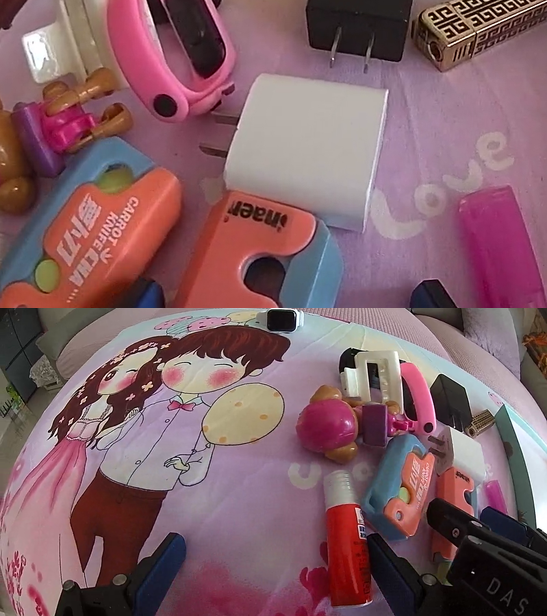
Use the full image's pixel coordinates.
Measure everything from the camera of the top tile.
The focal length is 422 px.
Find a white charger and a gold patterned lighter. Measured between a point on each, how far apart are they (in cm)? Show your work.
White charger: pixel (310, 155), depth: about 11.6 cm
Gold patterned lighter: pixel (494, 13), depth: about 14.4 cm
Difference in the image plane: about 9.6 cm
Depth difference = 14.4 - 11.6 = 2.8 cm
Distance = sqrt(difference in the image plane^2 + depth difference^2) = sqrt(9.6^2 + 2.8^2) = 10.0 cm
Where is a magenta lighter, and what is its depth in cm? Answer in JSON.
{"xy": [502, 257], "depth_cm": 11.1}
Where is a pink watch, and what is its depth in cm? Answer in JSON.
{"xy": [179, 39], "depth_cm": 16.1}
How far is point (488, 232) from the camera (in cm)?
11.5
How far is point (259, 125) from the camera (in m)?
0.12
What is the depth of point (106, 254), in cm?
11.4
